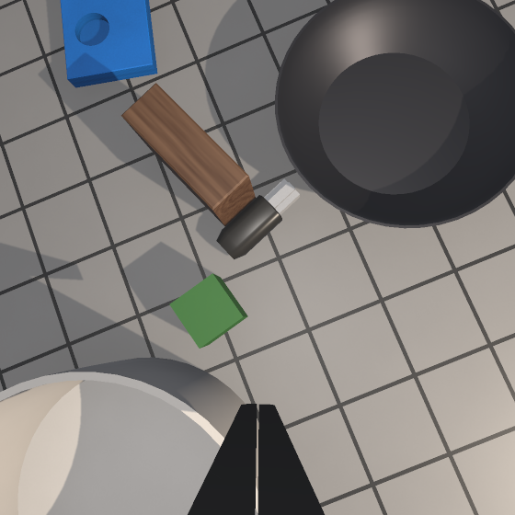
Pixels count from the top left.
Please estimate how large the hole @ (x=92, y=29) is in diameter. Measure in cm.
2
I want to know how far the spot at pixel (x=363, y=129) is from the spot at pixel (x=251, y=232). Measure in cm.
8
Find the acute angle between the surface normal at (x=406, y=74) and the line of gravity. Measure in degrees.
0
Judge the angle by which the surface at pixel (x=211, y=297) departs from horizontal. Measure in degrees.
0
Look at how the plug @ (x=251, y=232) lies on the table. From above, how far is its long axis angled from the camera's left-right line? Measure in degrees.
43
